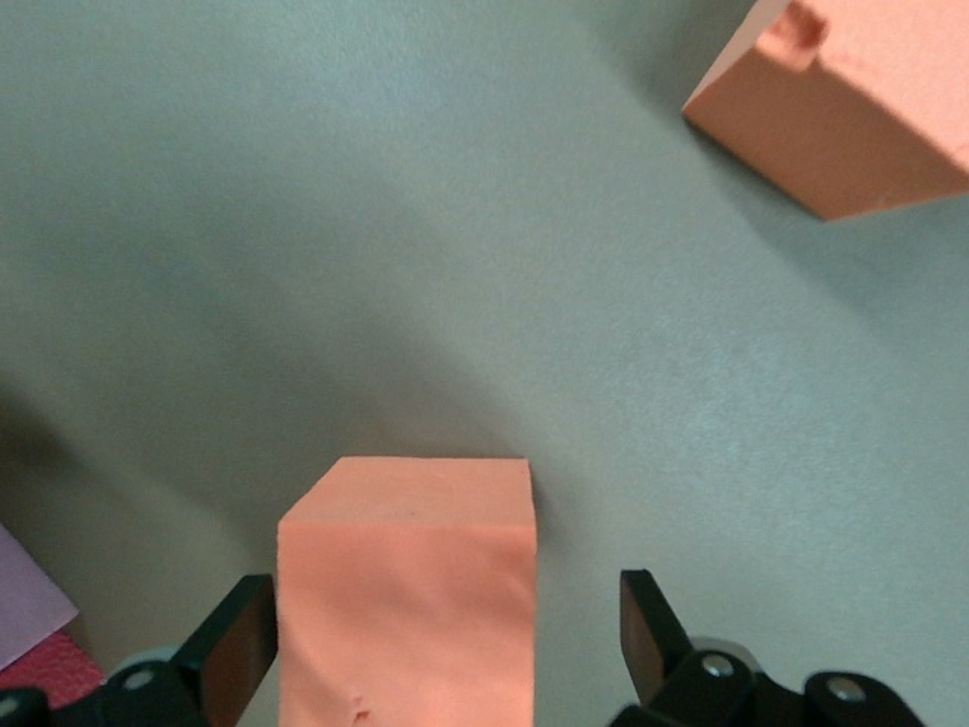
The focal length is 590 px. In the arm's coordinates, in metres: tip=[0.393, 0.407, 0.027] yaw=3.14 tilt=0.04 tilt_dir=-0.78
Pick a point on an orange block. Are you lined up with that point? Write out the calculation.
Orange block: pixel (409, 553)
Where the gripper would land: (449, 579)
Gap right in the picture ≈ -0.006 m
Gap up in the picture ≈ 0.021 m
Picture right, in the arm's axes = (cos(yaw), sin(yaw)) = (cos(3.14), sin(3.14)) = (-1.000, 0.002)
Picture up, in the arm's axes = (-sin(yaw), cos(yaw)) = (-0.002, -1.000)
Move = gap right * picture right + gap up * picture up = -0.006 * (-1.000, 0.002) + 0.021 * (-0.002, -1.000) = (0.006, -0.021) m
Goal = tip + move = (0.393, 0.407) + (0.006, -0.021) = (0.399, 0.386) m
Length of the move = sqrt(0.006^2 + (-0.021)^2) = 0.022 m
Lined up (within 0.02 m)? 0.022 >= 0.02, so no
